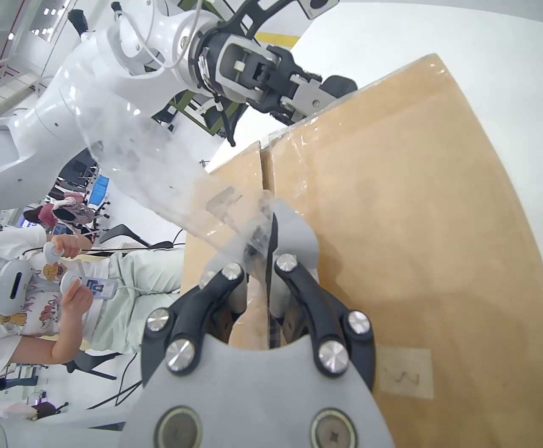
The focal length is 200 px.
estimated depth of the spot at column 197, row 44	187 mm
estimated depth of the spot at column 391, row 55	303 mm
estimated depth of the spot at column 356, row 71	338 mm
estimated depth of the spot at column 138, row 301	721 mm
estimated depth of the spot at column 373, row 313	93 mm
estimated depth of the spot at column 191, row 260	204 mm
